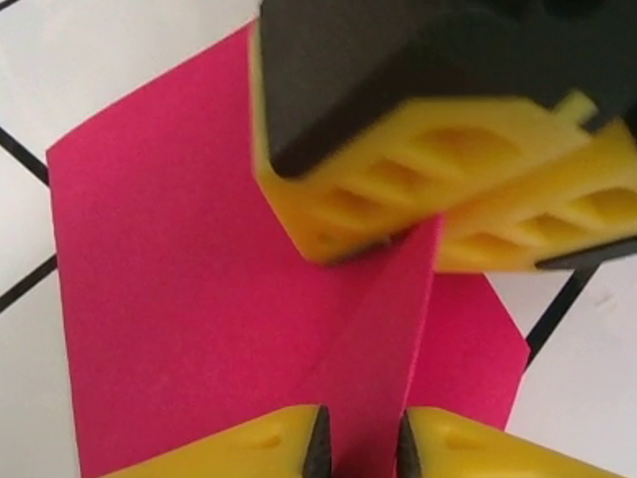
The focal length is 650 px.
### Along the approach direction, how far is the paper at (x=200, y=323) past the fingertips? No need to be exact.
About 4 cm

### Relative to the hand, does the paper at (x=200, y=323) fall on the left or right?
Left

